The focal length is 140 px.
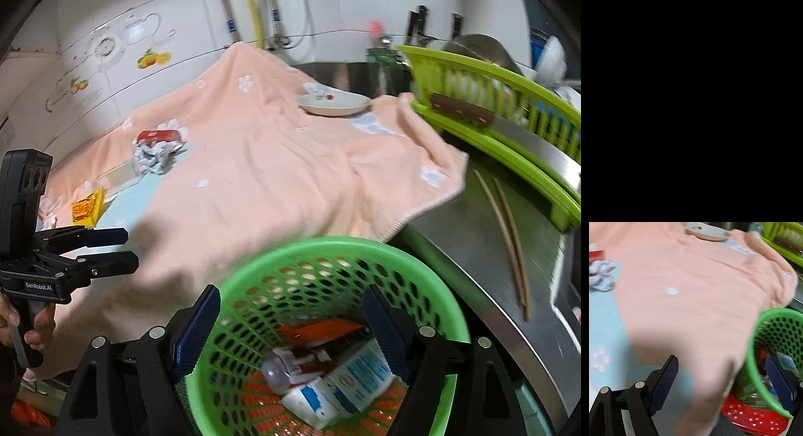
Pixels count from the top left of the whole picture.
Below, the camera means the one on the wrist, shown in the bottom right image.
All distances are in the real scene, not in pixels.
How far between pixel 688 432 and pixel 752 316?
201 mm

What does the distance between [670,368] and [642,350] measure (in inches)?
3.36

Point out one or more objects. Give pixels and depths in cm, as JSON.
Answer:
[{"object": "red stool", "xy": [754, 414], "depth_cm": 35.5}, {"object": "peach towel", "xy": [688, 278], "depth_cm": 26.1}]

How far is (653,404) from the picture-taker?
0.229 feet

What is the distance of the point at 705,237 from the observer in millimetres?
394

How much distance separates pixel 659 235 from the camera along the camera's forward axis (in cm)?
35.8

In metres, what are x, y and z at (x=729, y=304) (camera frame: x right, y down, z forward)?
(0.057, -0.043, 0.227)

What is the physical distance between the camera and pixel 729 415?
364 mm

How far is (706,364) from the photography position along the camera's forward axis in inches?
6.59

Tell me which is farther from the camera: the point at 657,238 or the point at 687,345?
the point at 657,238

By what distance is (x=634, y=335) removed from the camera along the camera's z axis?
0.183m

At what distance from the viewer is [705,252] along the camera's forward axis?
1.061 ft

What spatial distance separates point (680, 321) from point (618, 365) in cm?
11.0

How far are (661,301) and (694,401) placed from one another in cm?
16.1

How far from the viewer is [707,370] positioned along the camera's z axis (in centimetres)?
16.3

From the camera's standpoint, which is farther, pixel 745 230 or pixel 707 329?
pixel 745 230

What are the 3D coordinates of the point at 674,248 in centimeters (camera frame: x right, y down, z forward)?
(-7.0, -22.6, 33.9)

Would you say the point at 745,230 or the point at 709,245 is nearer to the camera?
the point at 709,245
